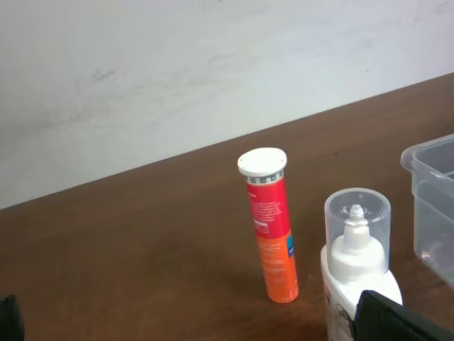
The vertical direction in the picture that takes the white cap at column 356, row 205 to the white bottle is down.
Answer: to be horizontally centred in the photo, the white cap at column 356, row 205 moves left.
